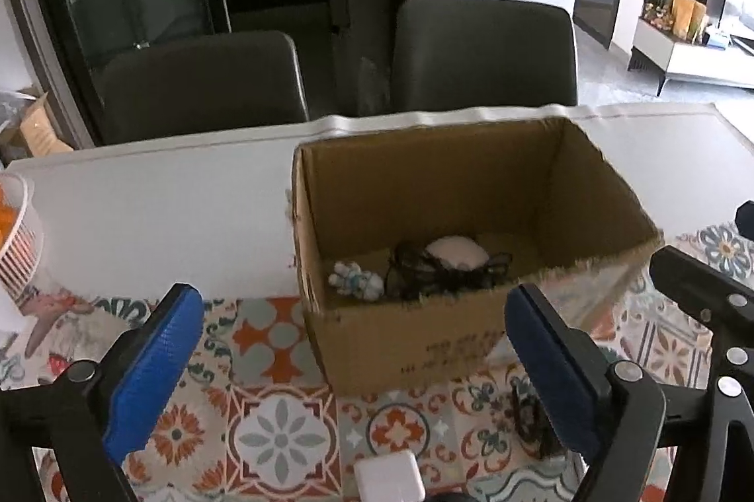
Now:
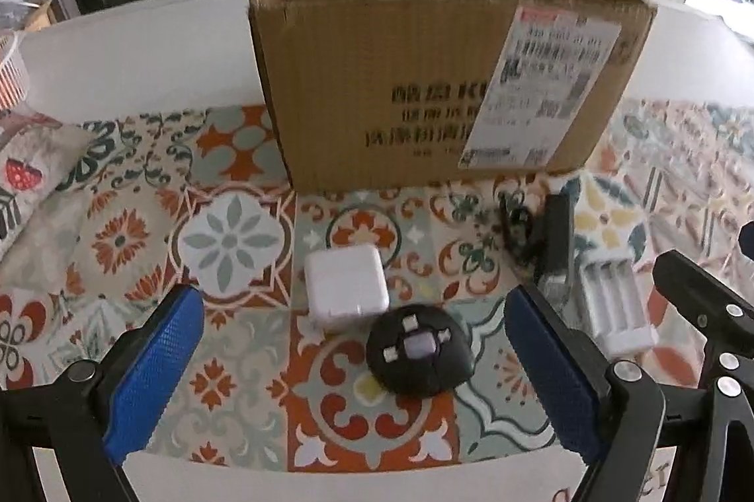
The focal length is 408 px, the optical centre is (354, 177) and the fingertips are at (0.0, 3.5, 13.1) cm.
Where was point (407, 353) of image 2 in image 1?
out of view
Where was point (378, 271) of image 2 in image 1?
[415, 473]
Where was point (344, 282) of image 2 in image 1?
[389, 486]
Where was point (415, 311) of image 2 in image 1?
[445, 499]
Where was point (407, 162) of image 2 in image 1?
[434, 373]
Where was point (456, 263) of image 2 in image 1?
[476, 448]
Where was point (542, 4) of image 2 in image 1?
[562, 275]
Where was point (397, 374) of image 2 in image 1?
out of view
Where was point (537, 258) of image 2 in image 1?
[542, 436]
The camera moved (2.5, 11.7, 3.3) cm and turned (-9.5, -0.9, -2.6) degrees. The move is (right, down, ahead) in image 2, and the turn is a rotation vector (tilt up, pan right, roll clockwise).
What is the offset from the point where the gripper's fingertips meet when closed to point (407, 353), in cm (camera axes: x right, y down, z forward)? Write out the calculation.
In image 1: out of view, so can't triangulate
Estimated depth ≈ 19.7 cm
Right of the camera ≈ 2.8 cm
Down from the camera ≈ 9.1 cm
From the fingertips = (right, down, depth) - fingertips = (2.8, 9.1, 19.7) - (0.0, 3.5, 13.1) = (2.8, 5.6, 6.6) cm
Would closing now pinch that exact spot? no
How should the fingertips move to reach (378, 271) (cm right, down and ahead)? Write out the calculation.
In image 1: (415, 473)
Lens distortion: too large to triangulate
Estimated depth ≈ 22.6 cm
Right of the camera = (x - centre x) * depth / focal length = (378 - 354) * 22.6 / 408 = 1.3 cm
Down from the camera = (y - centre y) * depth / focal length = (271 - 177) * 22.6 / 408 = 5.2 cm
From the fingertips = (right, down, depth) - fingertips = (1.3, 5.2, 22.6) - (0.0, 3.5, 13.1) = (1.3, 1.7, 9.5) cm
Would closing now pinch that exact spot? no
